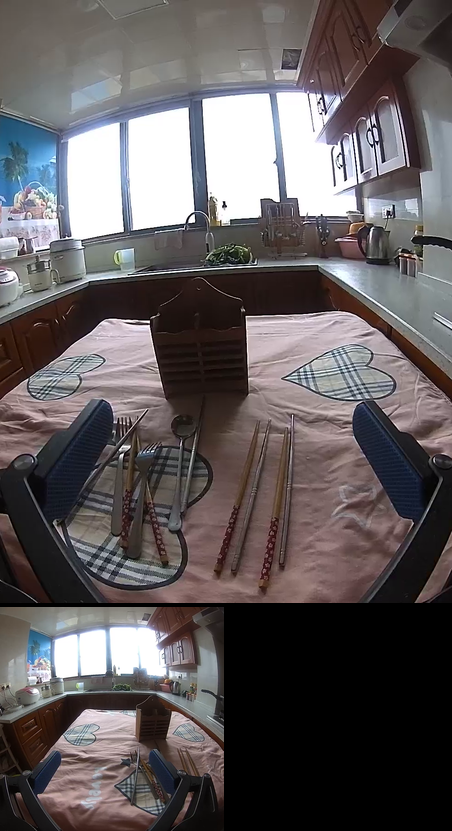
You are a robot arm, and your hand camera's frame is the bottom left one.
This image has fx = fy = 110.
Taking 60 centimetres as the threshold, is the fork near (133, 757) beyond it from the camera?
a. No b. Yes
a.

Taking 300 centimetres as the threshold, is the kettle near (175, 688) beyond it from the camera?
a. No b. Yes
a.

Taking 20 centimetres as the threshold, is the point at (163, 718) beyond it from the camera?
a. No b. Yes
b.

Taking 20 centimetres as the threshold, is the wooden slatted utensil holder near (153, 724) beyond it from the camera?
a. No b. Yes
b.

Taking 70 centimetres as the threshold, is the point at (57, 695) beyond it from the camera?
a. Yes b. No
a.

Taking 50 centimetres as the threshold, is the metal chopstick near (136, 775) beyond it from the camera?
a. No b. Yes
a.

